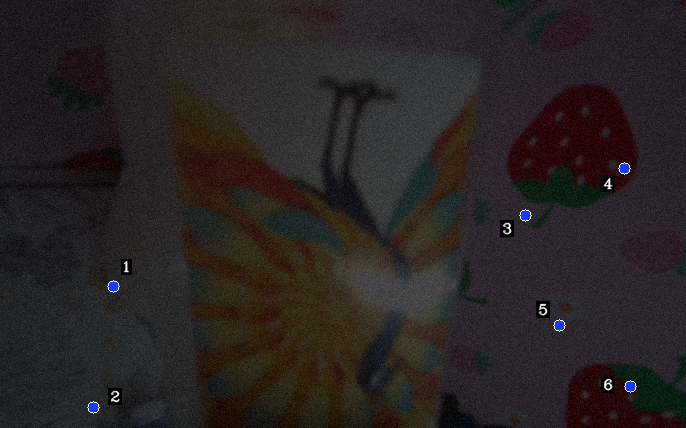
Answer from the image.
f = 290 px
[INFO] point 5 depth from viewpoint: 0.565m
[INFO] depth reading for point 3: 0.587m
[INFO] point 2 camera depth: 0.262m
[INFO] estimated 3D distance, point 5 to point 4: 0.270m
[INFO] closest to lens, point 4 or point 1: Point 1
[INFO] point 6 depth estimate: 0.518m
